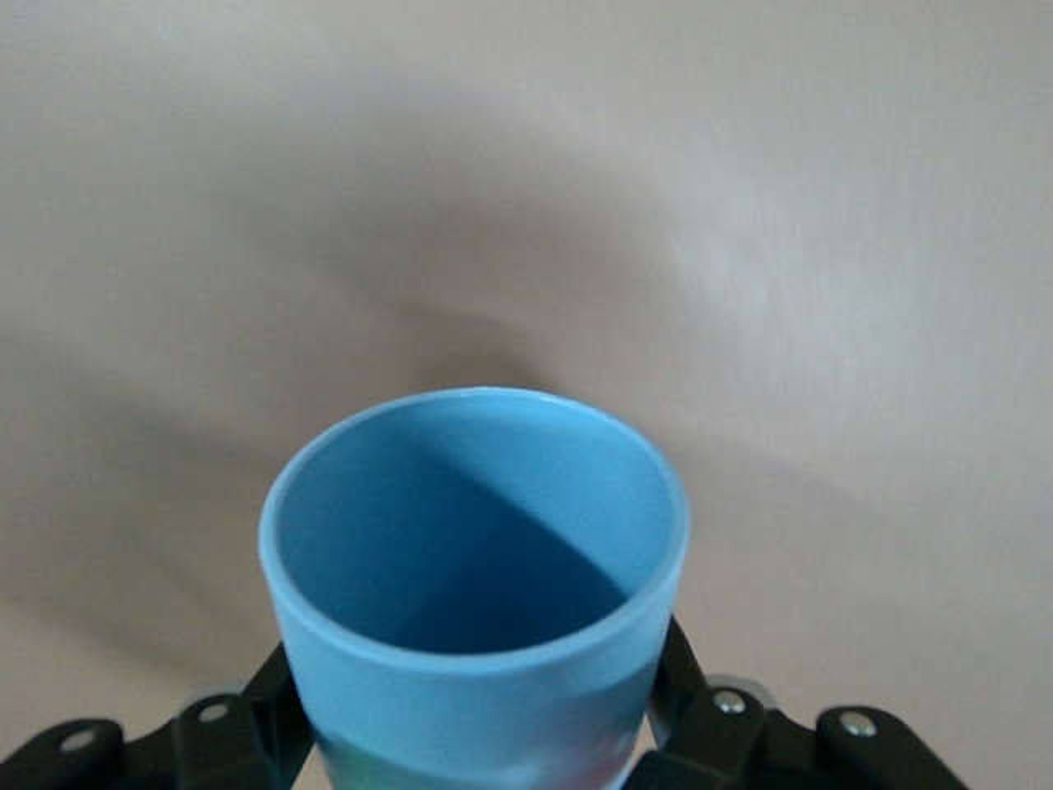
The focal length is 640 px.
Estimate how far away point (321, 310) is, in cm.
21.2
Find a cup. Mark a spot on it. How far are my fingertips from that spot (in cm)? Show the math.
Where the fingertips would meet: pixel (488, 629), depth ≈ 16.4 cm
Cup: pixel (473, 547), depth ≈ 16.4 cm
Ahead = object depth − fingertip depth = 16.4 − 16.4 = 0.0 cm
Right of the fingertips ≈ -0.4 cm
Down from the fingertips ≈ -2.1 cm
Straight-line distance = √(ahead² + right² + down²) = √(0.0² + (-0.4)² + (-2.1)²) = 2.1 cm
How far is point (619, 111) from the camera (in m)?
0.186
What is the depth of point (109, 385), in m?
0.229
